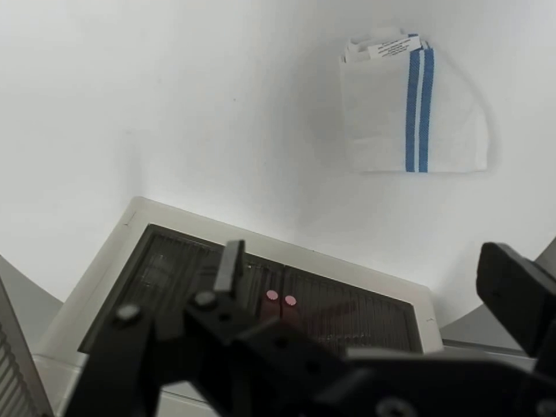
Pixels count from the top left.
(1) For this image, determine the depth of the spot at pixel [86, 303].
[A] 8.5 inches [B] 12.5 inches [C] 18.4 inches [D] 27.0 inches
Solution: C
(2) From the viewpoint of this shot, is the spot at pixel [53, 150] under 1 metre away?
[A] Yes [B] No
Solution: A
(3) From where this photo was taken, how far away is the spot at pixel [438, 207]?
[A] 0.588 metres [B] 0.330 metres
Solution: A
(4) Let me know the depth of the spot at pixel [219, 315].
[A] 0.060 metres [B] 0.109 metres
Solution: B
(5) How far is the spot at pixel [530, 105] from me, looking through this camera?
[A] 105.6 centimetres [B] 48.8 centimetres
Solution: B
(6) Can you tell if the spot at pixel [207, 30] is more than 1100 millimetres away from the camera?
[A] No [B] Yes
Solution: A
